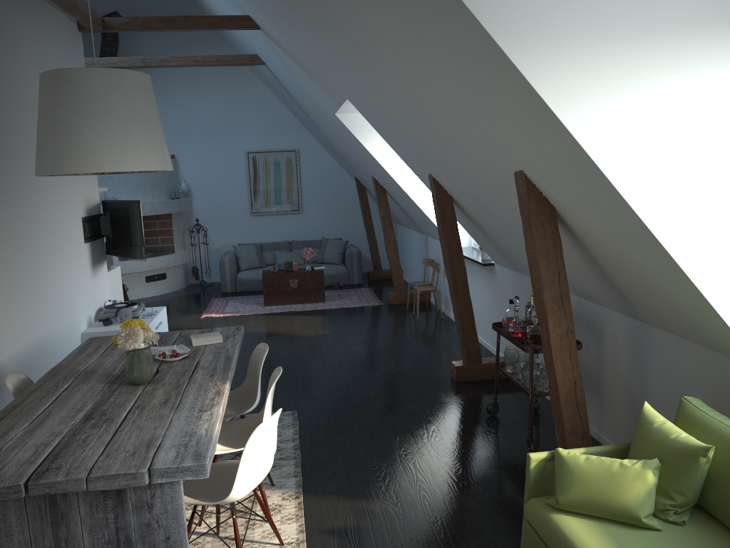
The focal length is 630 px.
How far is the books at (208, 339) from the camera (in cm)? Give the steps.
Opposite edges: (191, 340), (222, 336)
Actual size ≈ 22.1 cm
Apparent size = √((222 - 191)² + (340 - 336)²) = 31 px
Distance from the camera = focal length · actual size / apparent size = 630 · 22.1 / 31 = 449.1 cm
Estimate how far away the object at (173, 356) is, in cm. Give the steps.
Opposite edges: (155, 358), (188, 353)
Actual size ≈ 21.3 cm
Apparent size = √((188 - 155)² + (358 - 353)²) = 33 px
Distance from the camera = focal length · actual size / apparent size = 630 · 21.3 / 33 = 406.6 cm
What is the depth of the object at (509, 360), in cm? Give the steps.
Opposite edges: (509, 346), (510, 373)
Actual size ≈ 19.6 cm
Apparent size = √((510 - 509)² + (373 - 346)²) = 27 px
Distance from the camera = focal length · actual size / apparent size = 630 · 19.6 / 27 = 457.3 cm
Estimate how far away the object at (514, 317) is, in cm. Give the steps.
Opposite edges: (514, 296), (516, 337)
Actual size ≈ 28.8 cm
Apparent size = √((516 - 514)² + (337 - 296)²) = 41 px
Distance from the camera = focal length · actual size / apparent size = 630 · 28.8 / 41 = 442.5 cm
